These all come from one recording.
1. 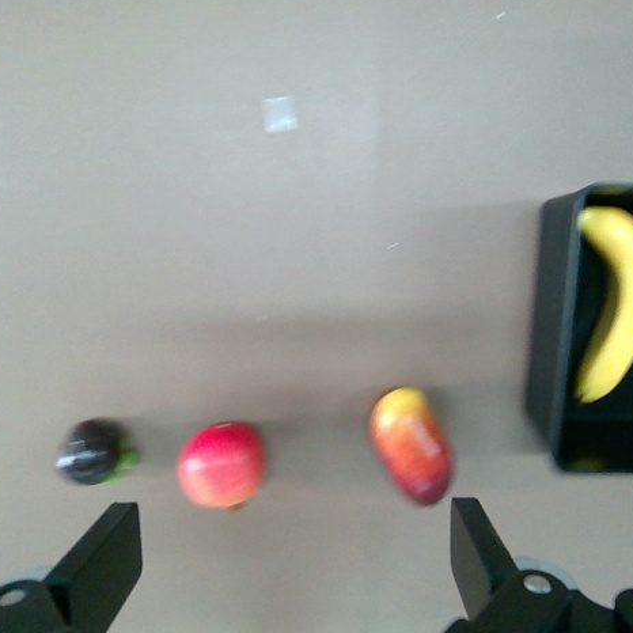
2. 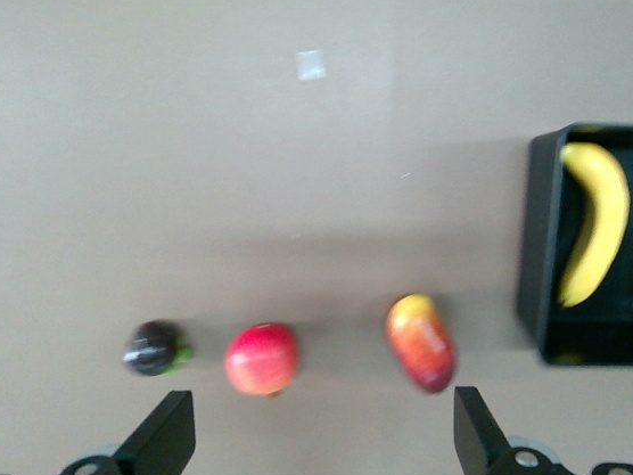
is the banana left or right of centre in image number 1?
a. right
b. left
a
